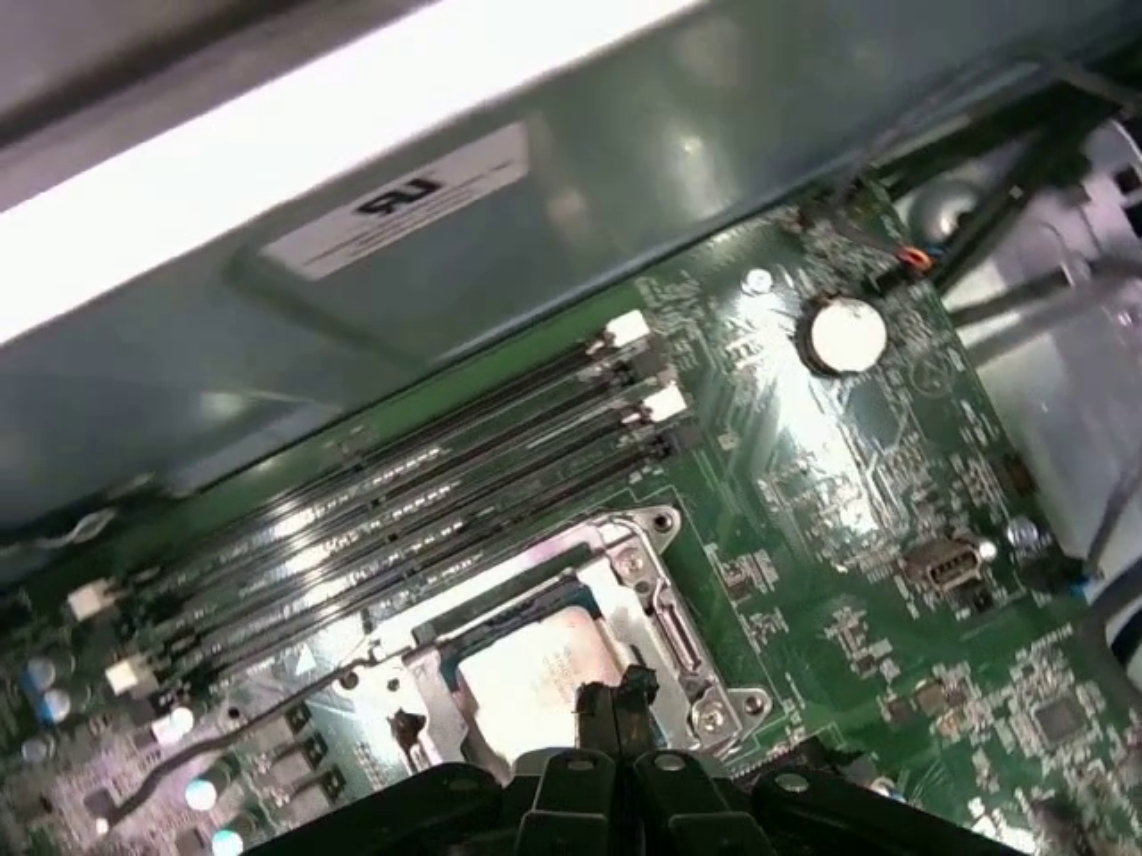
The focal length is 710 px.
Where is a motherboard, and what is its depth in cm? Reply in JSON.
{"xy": [739, 477], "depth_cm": 19.3}
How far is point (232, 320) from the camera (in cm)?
9.0
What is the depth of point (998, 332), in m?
0.211
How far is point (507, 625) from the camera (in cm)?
18.5
